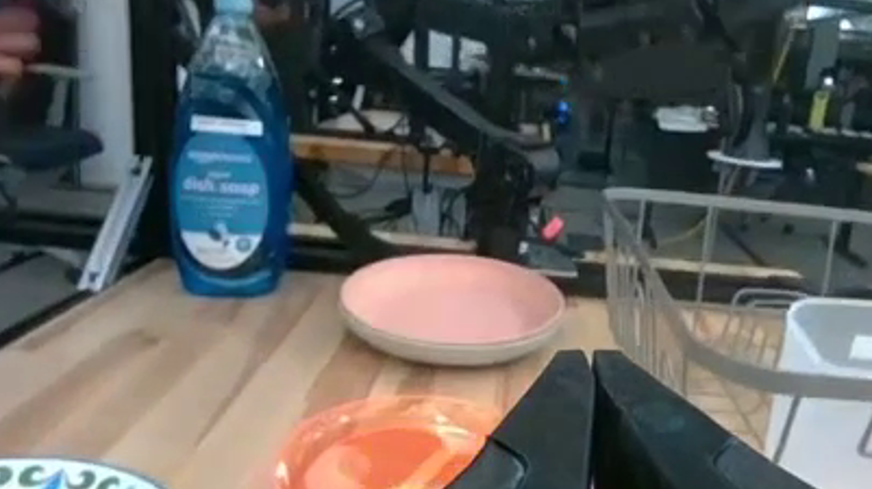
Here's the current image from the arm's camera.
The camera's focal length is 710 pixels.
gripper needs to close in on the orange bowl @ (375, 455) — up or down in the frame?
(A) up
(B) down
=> B
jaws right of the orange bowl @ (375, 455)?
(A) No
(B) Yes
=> B
